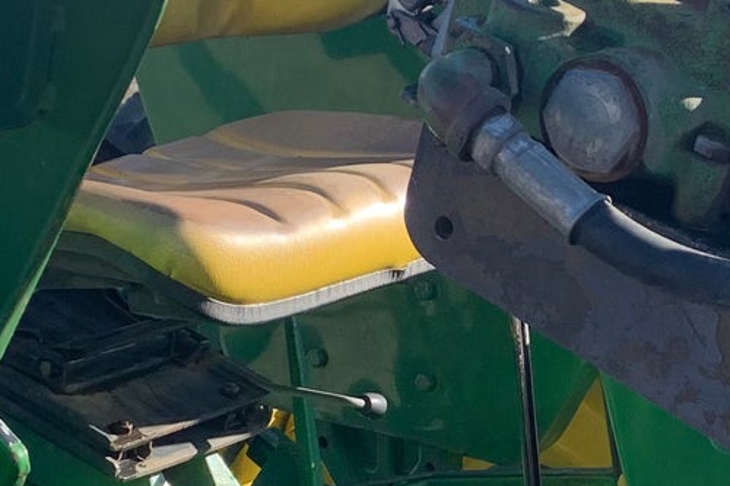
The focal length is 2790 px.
### What's the z-distance of the point at (50, 114) from the camera?
A. 105 cm B. 53 cm C. 206 cm D. 404 cm
C

### the depth at the seat cushion?
A. 285 cm B. 142 cm
A

### how far is the point at (716, 346) from the seat cushion seen at (257, 209) in real life
A. 62 cm B. 29 cm C. 14 cm D. 130 cm
D

### Let me know the depth of the point at (716, 346).
A. 285 cm B. 94 cm C. 54 cm D. 163 cm
D

